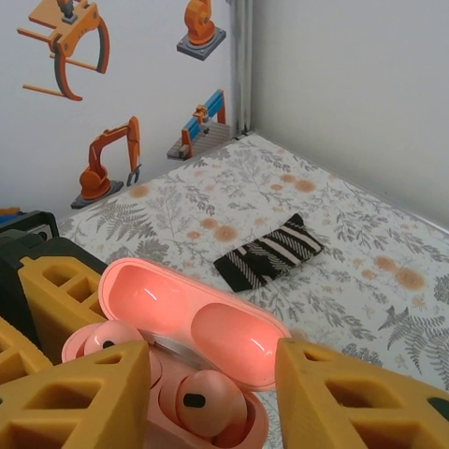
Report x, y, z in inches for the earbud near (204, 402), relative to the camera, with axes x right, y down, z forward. -0.1, 1.7, 3.5
